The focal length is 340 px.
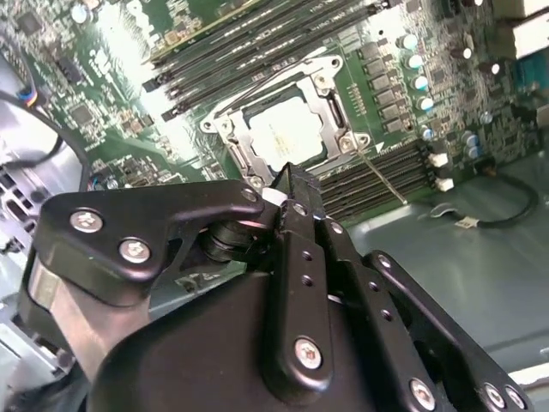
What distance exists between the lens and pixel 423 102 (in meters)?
0.222

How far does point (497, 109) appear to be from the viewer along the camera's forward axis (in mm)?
233

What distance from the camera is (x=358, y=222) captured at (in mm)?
273

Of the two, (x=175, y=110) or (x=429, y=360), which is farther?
(x=175, y=110)

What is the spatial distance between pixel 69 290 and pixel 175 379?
0.031 meters

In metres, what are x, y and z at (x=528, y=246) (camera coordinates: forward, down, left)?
(0.189, 0.024, -0.144)

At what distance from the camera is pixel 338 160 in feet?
0.812

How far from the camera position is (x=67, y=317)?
0.227ft

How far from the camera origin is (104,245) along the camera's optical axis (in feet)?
0.226

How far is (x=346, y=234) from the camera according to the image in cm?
13.1

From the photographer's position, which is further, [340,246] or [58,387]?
[58,387]

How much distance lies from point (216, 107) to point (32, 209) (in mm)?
174

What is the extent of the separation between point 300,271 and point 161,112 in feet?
0.612

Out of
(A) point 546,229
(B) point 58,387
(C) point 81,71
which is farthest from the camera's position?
(B) point 58,387

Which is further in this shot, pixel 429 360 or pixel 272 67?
pixel 272 67

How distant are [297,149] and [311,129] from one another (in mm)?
17

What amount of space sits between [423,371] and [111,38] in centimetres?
23.9

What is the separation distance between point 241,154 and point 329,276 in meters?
0.149

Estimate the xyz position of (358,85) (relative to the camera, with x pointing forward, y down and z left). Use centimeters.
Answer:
(22.5, -7.9, -5.6)

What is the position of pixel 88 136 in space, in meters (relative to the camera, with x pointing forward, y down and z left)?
(0.241, -0.048, 0.132)

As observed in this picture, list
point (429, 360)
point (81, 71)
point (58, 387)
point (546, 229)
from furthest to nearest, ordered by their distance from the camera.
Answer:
1. point (58, 387)
2. point (81, 71)
3. point (546, 229)
4. point (429, 360)

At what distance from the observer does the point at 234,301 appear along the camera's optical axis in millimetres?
77

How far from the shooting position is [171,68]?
0.216 metres
